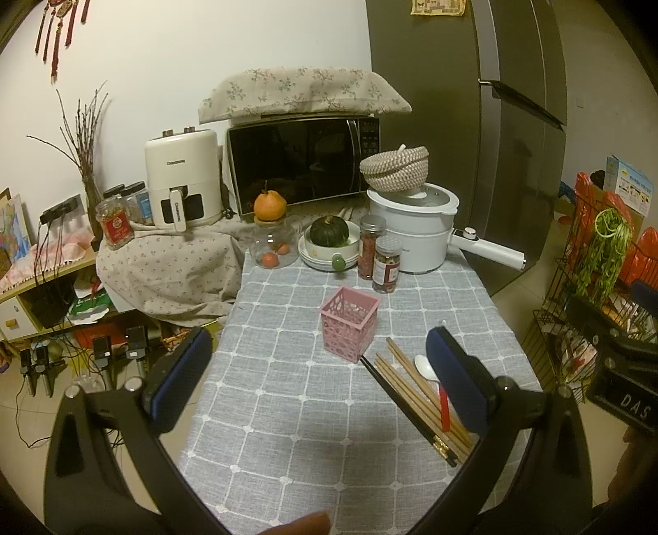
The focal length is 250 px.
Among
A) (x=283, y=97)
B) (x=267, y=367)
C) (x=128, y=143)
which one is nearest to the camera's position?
(x=267, y=367)

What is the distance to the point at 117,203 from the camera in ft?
1.92

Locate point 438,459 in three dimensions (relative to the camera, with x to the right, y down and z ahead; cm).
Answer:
(16.3, 27.3, 23.1)

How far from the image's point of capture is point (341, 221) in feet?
2.08

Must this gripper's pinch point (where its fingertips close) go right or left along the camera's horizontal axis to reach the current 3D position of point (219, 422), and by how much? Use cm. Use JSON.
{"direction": "left", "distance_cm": 14.9}

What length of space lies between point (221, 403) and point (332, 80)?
29.68 inches

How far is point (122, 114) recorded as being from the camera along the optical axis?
60.0cm

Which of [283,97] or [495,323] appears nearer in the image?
[495,323]

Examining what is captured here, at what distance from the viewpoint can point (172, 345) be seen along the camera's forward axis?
0.67 meters

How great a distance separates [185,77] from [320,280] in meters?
0.85

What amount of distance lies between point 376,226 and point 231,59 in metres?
0.81

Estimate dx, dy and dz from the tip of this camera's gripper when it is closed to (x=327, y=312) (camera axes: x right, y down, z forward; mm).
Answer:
(14, 46, 245)

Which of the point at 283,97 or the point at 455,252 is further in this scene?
the point at 455,252

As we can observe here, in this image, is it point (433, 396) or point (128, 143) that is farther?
point (128, 143)

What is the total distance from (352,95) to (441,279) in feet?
1.76

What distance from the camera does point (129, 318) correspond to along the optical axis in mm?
698

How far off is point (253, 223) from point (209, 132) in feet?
0.99

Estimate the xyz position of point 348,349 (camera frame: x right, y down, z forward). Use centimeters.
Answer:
(4.9, 14.8, 39.0)

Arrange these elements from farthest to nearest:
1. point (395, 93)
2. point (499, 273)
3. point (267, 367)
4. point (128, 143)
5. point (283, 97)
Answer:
1. point (499, 273)
2. point (128, 143)
3. point (395, 93)
4. point (283, 97)
5. point (267, 367)

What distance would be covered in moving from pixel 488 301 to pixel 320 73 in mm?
696

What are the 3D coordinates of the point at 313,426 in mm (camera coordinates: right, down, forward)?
(-7, 240, 304)

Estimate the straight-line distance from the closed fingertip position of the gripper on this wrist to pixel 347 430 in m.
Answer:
0.27

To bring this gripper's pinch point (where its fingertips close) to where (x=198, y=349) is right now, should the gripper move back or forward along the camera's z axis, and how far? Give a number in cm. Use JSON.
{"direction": "back", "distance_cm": 3.9}

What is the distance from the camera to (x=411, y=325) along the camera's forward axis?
46.1cm

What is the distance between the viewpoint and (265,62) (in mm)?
724

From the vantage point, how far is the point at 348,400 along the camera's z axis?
34.0 cm

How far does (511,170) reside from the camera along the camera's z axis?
552 millimetres
